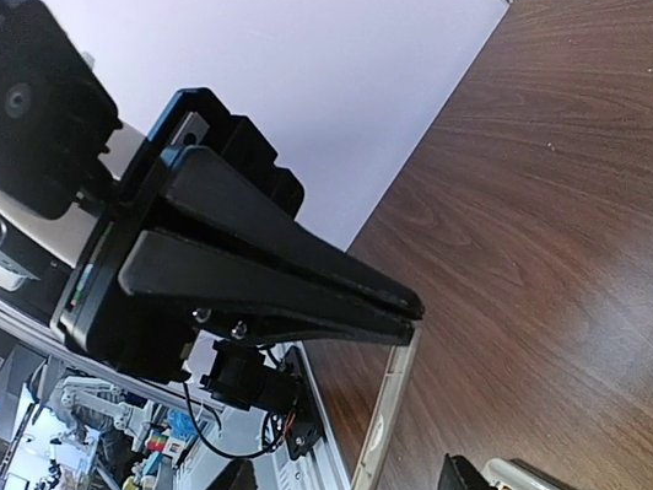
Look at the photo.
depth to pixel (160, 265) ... 11 cm
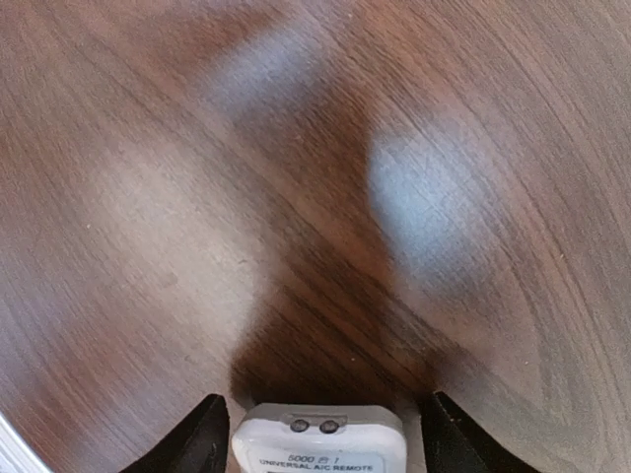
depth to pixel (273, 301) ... 9 cm
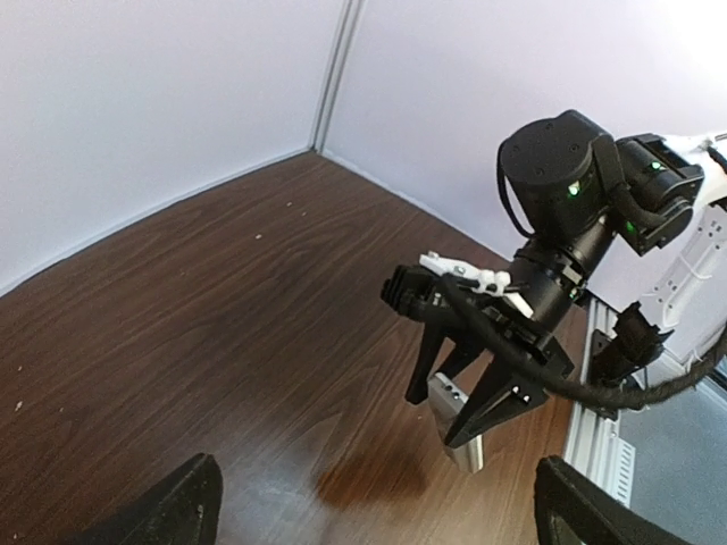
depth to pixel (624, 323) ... 49 cm
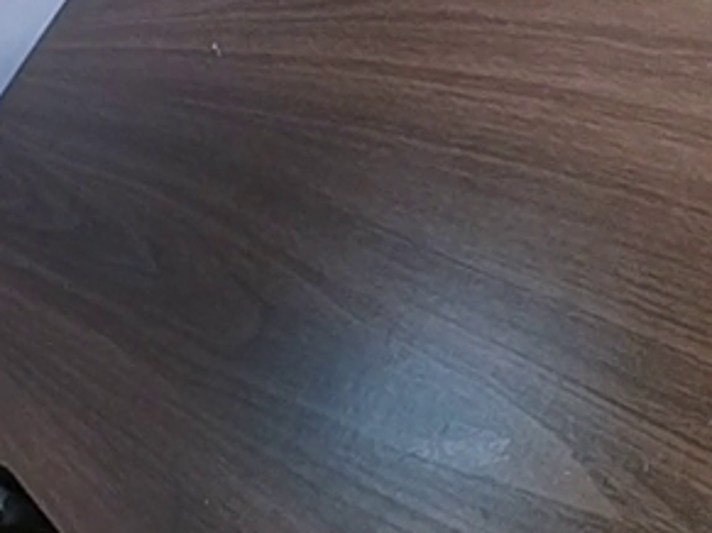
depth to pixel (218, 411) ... 35 cm
